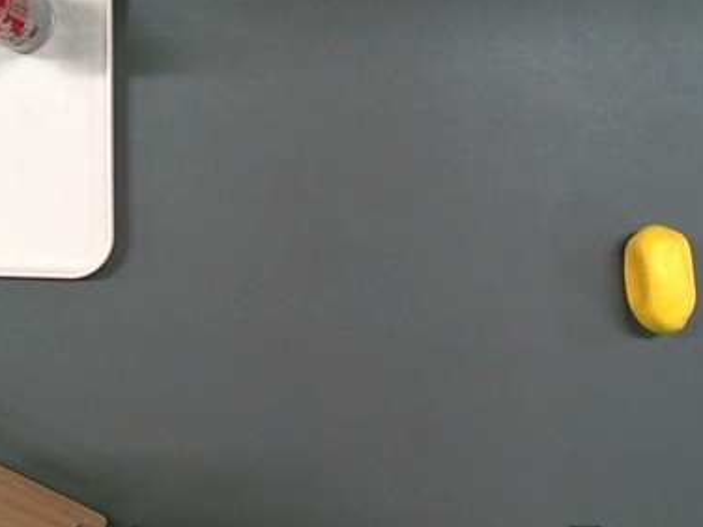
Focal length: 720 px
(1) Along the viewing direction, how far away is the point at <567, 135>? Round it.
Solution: 56 cm
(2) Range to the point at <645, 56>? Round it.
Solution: 55 cm
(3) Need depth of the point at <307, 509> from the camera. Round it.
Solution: 58 cm
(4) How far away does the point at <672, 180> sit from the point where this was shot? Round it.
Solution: 55 cm
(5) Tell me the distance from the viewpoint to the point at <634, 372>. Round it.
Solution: 56 cm
